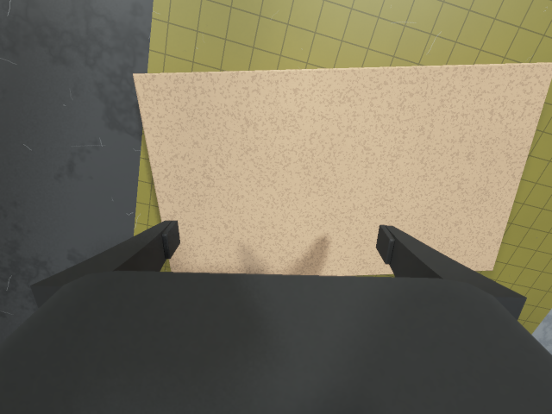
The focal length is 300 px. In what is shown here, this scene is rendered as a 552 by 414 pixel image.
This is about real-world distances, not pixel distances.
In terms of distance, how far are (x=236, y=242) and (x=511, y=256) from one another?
220mm

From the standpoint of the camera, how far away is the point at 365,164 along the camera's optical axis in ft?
0.57

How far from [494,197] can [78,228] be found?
11.19 inches

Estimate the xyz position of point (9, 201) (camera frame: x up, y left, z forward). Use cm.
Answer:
(0.4, 18.8, 21.1)

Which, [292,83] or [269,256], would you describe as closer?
[292,83]

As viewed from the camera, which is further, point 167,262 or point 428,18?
point 167,262

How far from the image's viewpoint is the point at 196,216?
0.604ft

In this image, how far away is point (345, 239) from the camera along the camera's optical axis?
0.634 ft

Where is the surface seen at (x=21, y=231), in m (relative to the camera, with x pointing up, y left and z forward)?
(-0.018, 0.188, 0.220)

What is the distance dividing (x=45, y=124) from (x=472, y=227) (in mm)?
282

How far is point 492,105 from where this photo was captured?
6.41 inches

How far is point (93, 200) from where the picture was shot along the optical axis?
0.695 ft

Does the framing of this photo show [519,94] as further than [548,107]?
No

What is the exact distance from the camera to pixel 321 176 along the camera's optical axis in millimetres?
176

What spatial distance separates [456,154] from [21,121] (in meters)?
0.27

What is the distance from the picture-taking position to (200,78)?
0.505 feet

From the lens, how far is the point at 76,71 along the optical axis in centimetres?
18.0
